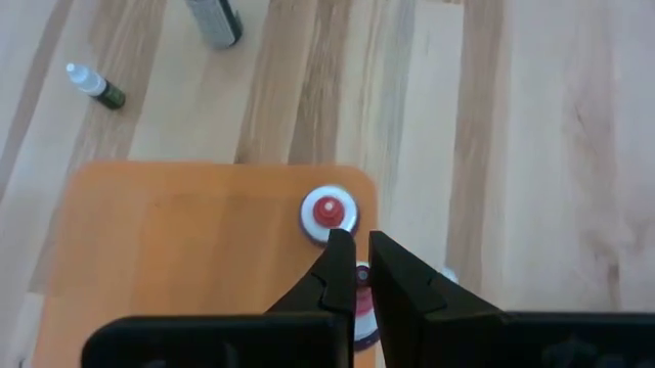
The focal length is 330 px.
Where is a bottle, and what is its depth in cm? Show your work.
Position in the image: (89, 82)
Edge pixels: (67, 67), (123, 104)
Size in pixels = sqrt((123 - 67)^2 + (104 - 67)^2) = 67 px
Actual size ≈ 4.9 cm
Depth = focal length * actual size / size in pixels = 330 * 4.9 / 67 = 24.1 cm
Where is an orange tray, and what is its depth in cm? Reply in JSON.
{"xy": [182, 241], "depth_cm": 25.6}
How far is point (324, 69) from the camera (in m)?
0.287
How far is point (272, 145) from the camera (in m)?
0.272
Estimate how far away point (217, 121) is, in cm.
27.7
